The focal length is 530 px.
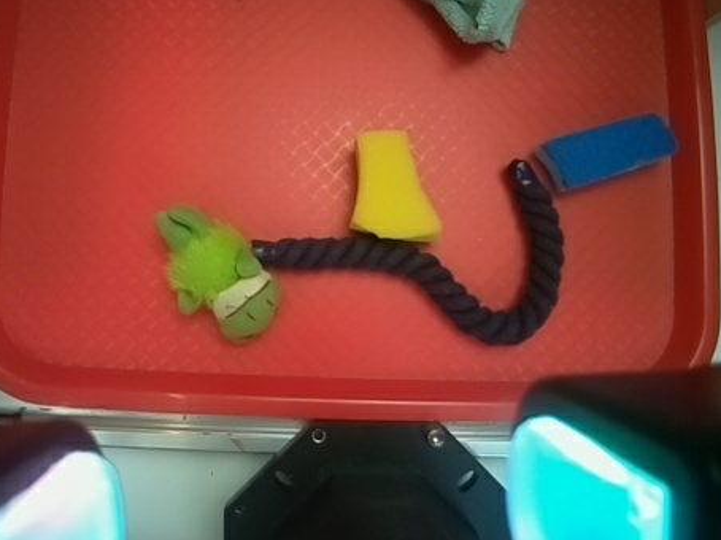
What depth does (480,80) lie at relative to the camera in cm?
28.8

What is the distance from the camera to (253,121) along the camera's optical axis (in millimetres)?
274

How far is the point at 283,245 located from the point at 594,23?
22.1 centimetres

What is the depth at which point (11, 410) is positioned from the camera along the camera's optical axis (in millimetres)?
265

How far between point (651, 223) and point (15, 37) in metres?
0.370

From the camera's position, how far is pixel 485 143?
0.286 m

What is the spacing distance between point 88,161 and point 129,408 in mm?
131

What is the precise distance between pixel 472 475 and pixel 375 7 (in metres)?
0.251

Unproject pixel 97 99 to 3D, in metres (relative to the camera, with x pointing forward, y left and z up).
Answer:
(0.267, 0.142, 0.092)

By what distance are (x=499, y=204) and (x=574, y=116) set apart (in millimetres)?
68

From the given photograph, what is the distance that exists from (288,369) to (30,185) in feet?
0.554

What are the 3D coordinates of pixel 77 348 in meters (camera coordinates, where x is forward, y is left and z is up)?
(0.261, 0.147, -0.041)

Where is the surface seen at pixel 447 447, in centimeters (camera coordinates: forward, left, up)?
(26.1, -4.2, -8.7)

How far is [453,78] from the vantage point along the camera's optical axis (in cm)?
28.6

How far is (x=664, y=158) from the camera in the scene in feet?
0.944

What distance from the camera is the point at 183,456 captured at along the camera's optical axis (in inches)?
10.71

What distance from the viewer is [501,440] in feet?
0.912

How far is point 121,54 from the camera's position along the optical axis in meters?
0.269
